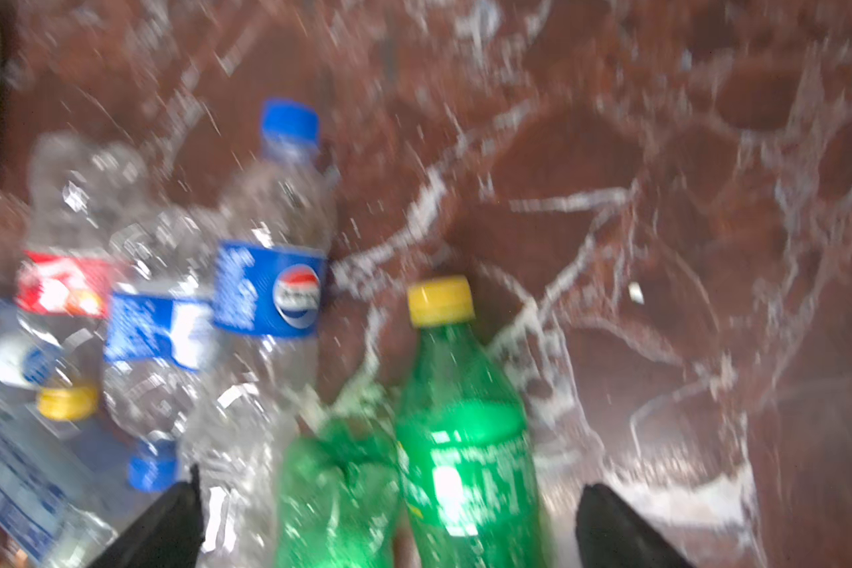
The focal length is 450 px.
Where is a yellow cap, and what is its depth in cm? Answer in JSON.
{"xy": [441, 303], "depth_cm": 20.4}
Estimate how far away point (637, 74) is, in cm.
22.6
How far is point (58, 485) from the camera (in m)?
0.25
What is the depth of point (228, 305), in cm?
22.0
